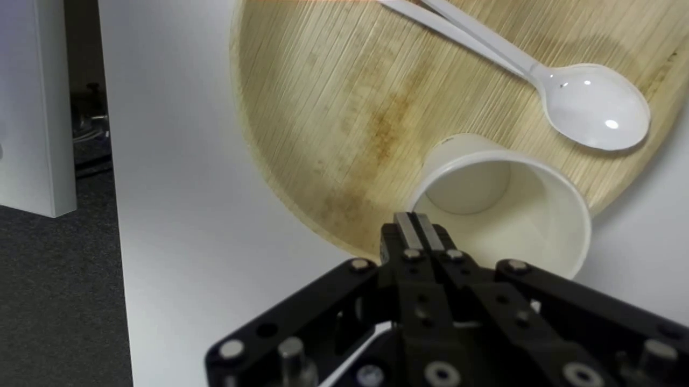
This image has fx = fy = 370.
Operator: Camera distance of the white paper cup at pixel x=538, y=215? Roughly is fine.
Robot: 21 centimetres
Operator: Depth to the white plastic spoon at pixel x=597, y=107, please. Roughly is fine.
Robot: 21 centimetres
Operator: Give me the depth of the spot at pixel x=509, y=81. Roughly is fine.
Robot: 22 centimetres
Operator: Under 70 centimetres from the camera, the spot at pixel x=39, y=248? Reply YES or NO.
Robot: NO
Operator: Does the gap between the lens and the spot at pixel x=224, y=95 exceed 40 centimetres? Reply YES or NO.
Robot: NO
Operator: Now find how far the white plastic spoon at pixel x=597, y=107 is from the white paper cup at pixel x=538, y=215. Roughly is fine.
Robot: 7 centimetres
